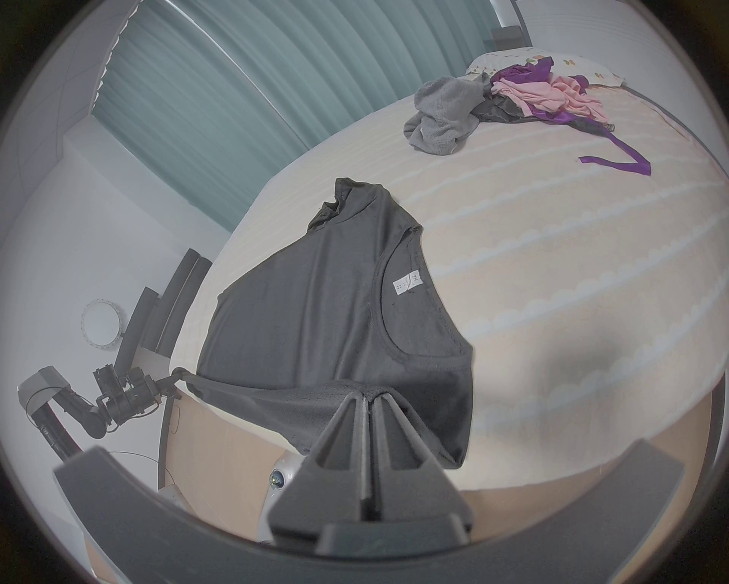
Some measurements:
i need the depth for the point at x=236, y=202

195.4 centimetres.

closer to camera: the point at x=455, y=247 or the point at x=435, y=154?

The point at x=455, y=247.

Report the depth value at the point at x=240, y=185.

173.2 centimetres.

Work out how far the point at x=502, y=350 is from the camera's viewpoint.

14.4 centimetres.

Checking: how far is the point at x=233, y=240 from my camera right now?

88.9 centimetres.

